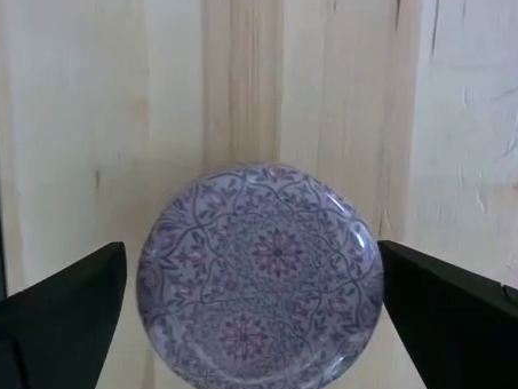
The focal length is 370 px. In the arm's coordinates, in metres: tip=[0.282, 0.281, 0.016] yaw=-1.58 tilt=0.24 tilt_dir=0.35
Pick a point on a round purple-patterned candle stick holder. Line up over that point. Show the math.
Round purple-patterned candle stick holder: at (254, 279)
Going straight down, the gripper lands at: (261, 261)
Offset right in the picture ≈ -0.002 m
Offset up in the picture ≈ 0.001 m
Picture right, in the arm's axes = (cos(yaw), sin(yaw)) = (cos(-1.58), sin(-1.58)) = (-0.009, -1.000)
Picture up, in the arm's axes = (-sin(yaw), cos(yaw)) = (1.000, -0.009)
Move = offset right · picture right + offset up · picture up = -0.002 · (-0.009, -1.000) + 0.001 · (1.000, -0.009) = (0.001, 0.002) m
Goal = tip + move = (0.282, 0.281) + (0.001, 0.002) = (0.283, 0.283) m
Length of the move = √(0.001² + 0.002²) = 0.002 m
Lined up before the move (within 0.02 m)? 0.002 < 0.02, so yes
